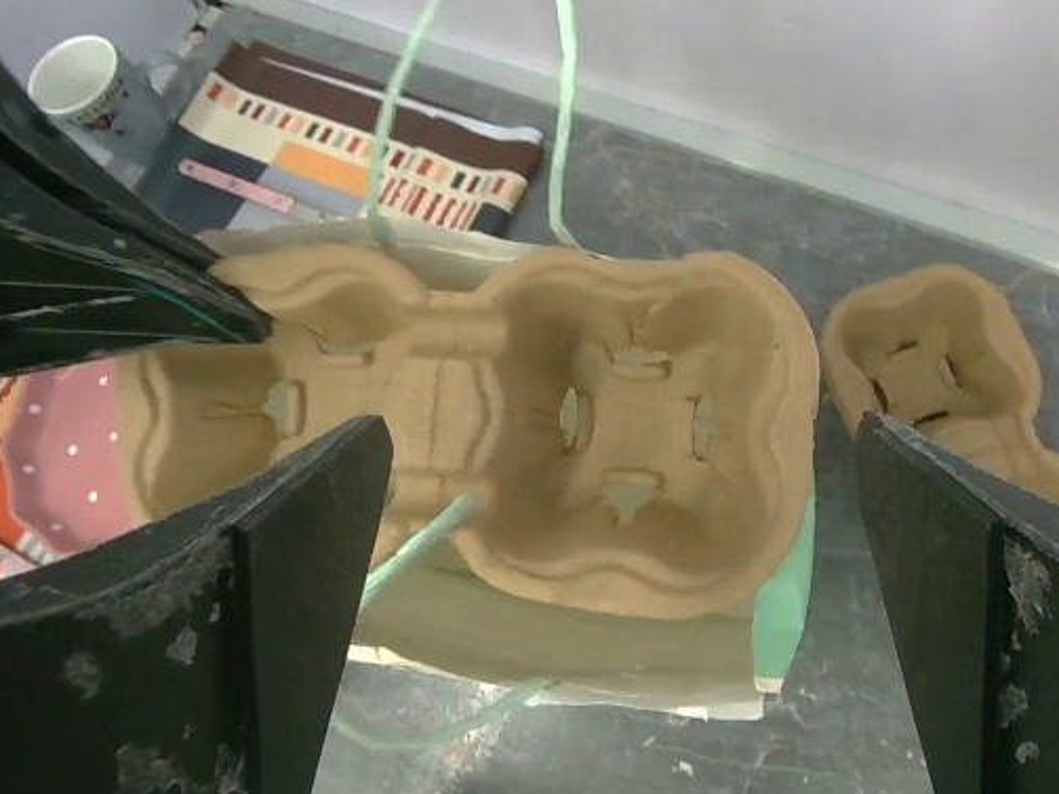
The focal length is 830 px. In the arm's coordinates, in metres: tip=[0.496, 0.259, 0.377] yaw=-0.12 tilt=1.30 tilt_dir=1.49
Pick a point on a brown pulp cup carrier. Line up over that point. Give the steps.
Brown pulp cup carrier: pixel (624, 407)
Where the gripper would land: (677, 538)
Gap right in the image ≈ -0.018 m
Gap up in the image ≈ 0.047 m
Image right, in the arm's axes = (cos(yaw), sin(yaw)) = (cos(-0.12), sin(-0.12)) = (0.993, -0.120)
Image up, in the arm's axes = (-sin(yaw), cos(yaw)) = (0.120, 0.993)
Move = gap right × image right + gap up × image up = -0.018 × (0.993, -0.120) + 0.047 × (0.120, 0.993) = (-0.012, 0.049) m
Target = tip + move = (0.496, 0.259) + (-0.012, 0.049) = (0.484, 0.308) m
Length of the move = √((-0.012)² + 0.049²) = 0.050 m
Already lined up (within 0.02 m)? 0.050 ≥ 0.02, so no
